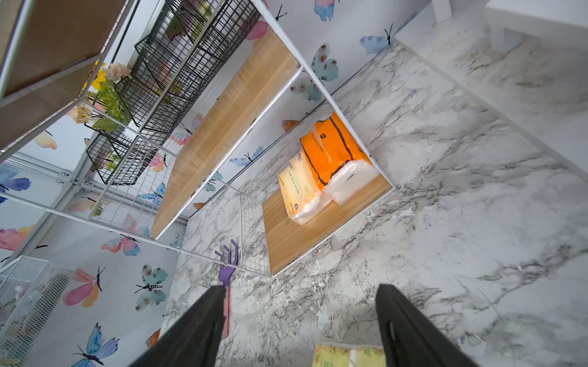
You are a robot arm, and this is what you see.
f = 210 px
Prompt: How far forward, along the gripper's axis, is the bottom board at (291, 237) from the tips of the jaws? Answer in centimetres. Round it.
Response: 28

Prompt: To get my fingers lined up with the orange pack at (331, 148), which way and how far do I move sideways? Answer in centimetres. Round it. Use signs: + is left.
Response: -6

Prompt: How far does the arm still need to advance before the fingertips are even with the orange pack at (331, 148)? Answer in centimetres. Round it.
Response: 28

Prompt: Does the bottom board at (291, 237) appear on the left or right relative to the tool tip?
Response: left

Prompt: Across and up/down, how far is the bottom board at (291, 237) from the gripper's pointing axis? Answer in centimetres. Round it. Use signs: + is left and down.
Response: (1, 20)

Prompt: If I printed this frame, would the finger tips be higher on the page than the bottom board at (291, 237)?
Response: no

